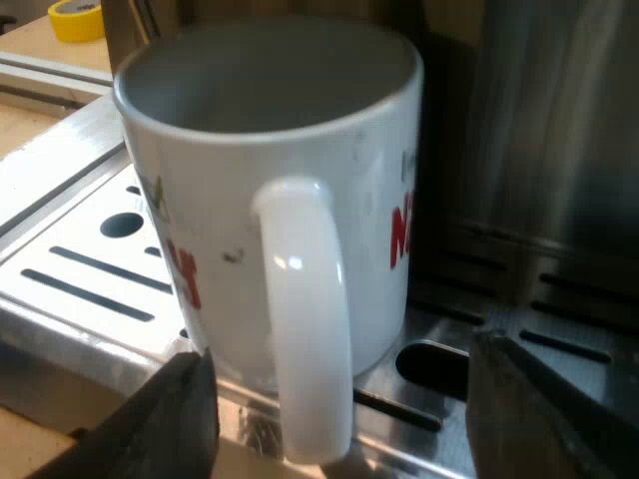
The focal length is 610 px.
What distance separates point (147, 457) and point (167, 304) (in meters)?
0.154

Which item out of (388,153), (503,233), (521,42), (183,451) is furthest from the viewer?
(503,233)

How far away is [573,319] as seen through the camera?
0.731ft

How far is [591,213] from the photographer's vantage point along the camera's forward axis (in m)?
0.235

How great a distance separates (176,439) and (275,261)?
0.045 m

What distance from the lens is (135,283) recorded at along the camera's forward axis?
0.805 feet

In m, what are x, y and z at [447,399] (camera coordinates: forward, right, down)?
(0.196, 0.038, 0.048)

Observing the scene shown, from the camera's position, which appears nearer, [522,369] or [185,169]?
[522,369]

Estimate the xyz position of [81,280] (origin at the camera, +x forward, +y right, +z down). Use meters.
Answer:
(0.248, -0.100, 0.012)

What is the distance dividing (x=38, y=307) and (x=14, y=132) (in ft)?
0.943

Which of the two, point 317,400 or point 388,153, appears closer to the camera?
point 317,400

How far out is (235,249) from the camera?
0.160m

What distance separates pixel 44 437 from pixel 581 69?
0.808 ft

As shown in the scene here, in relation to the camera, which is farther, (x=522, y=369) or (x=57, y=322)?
(x=57, y=322)

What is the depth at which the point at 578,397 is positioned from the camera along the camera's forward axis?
0.095m

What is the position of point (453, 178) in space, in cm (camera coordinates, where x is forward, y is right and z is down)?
(25.6, 5.2, -3.0)

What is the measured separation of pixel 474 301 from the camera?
23.2 cm

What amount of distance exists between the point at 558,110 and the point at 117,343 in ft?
0.582

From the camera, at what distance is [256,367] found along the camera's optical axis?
19.7 cm

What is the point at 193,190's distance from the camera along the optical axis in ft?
0.497

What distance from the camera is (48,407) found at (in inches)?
9.63

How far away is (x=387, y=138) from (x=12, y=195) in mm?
229

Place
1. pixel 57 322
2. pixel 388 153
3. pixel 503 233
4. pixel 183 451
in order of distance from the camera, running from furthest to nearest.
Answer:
pixel 503 233 → pixel 57 322 → pixel 388 153 → pixel 183 451
